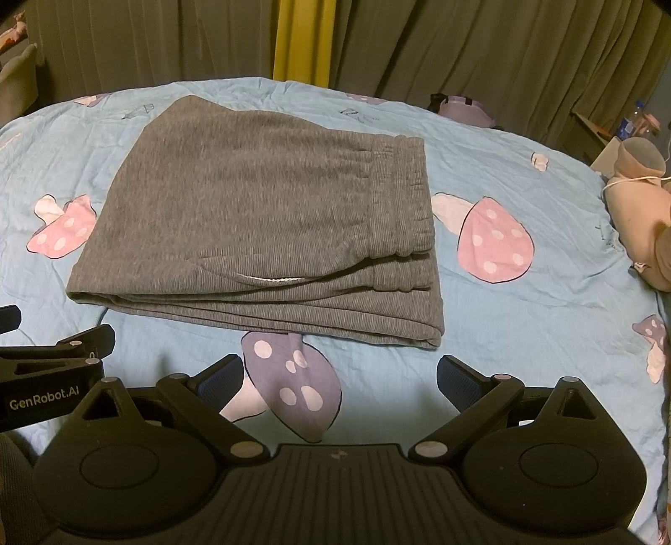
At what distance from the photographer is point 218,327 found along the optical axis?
0.742ft

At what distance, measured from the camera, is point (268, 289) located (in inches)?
8.51

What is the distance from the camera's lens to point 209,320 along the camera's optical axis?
223 mm

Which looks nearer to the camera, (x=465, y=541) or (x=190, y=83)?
(x=465, y=541)

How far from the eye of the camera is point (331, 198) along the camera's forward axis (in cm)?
23.8

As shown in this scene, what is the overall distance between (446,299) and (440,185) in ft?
0.53

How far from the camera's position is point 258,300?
220mm

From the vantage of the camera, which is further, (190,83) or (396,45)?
(396,45)

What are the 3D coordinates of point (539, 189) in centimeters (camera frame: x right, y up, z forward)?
(30.7, 15.0, 38.9)

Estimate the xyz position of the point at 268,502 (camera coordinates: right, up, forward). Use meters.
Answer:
(-0.012, -0.036, 0.042)

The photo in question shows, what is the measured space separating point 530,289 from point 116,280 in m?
0.39

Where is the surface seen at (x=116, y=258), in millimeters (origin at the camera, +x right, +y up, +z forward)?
(-185, 24, 211)

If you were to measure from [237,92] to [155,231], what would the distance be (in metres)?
0.36

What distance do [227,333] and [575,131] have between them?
1.50 metres

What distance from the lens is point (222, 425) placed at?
0.06 metres

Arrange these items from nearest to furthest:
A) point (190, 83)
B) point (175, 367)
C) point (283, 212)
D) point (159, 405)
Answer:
point (159, 405) < point (175, 367) < point (283, 212) < point (190, 83)

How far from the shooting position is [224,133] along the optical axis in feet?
0.87

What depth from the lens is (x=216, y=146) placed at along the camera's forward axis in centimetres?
26.4

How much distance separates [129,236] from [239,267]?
117 millimetres

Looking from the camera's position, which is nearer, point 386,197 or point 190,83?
point 386,197

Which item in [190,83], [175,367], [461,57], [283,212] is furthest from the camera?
[461,57]

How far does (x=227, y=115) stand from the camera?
0.887 feet

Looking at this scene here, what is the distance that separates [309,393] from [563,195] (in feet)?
1.57
